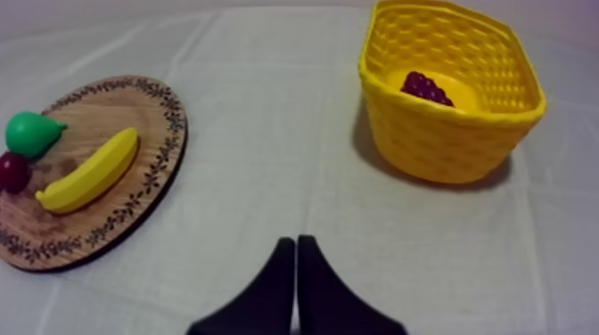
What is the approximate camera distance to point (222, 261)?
28.1 cm

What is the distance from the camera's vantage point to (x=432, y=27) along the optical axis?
399mm

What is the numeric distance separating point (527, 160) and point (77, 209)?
50.6cm

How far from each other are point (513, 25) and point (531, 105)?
1.320 feet

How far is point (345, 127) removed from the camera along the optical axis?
381mm

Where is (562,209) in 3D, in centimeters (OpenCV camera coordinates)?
(27.5, 4.5, 30.3)

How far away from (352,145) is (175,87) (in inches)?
9.95

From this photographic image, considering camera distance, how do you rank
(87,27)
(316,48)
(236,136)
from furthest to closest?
(87,27) → (316,48) → (236,136)

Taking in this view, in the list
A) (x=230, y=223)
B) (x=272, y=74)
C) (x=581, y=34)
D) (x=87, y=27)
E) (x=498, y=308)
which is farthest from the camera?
(x=87, y=27)

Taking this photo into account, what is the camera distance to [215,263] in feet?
0.92

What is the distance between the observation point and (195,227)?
0.30 m

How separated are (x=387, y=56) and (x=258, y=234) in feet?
0.90

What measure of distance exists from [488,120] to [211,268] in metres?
0.25

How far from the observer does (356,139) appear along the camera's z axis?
1.212ft

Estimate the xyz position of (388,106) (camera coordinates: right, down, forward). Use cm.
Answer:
(6.4, -5.1, 27.5)

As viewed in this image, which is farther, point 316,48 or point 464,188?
point 316,48

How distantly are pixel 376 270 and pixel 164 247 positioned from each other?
0.615 feet

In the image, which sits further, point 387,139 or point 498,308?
point 387,139

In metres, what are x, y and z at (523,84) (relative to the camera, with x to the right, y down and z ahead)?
(0.224, -0.089, 0.306)

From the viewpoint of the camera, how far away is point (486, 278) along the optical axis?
10.35 inches

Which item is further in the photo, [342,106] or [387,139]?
[342,106]

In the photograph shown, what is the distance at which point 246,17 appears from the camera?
0.56 meters

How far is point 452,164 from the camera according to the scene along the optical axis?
0.963 ft
